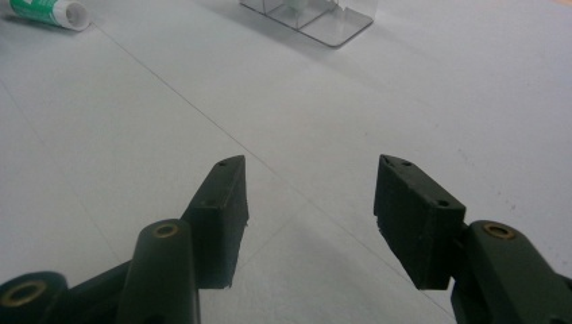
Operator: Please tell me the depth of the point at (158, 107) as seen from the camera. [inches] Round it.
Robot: 8
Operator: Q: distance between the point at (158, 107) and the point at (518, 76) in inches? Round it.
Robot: 10
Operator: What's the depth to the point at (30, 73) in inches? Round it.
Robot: 10
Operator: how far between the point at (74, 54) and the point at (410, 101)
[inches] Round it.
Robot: 11
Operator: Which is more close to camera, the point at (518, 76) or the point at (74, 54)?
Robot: point at (518, 76)
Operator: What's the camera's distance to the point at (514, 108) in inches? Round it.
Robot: 8
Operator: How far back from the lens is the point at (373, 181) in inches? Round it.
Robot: 7
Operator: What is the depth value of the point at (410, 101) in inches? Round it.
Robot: 8
